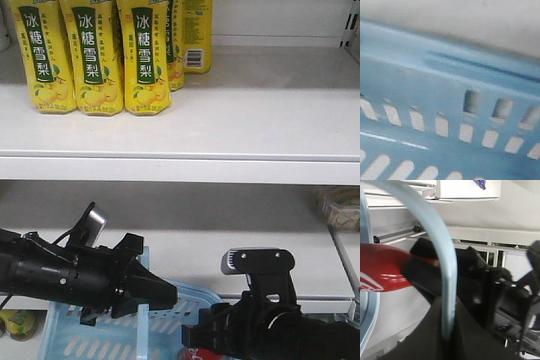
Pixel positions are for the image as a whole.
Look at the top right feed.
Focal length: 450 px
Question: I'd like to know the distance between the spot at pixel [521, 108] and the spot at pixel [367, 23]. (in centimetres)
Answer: 6.9 centimetres

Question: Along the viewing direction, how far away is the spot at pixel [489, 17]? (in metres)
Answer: 0.287 metres

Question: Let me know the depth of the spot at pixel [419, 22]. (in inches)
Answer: 12.2 inches

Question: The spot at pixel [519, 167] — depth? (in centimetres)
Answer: 27.1 centimetres

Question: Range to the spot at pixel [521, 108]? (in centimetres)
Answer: 17.8 centimetres

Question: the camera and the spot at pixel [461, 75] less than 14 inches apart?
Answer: Yep

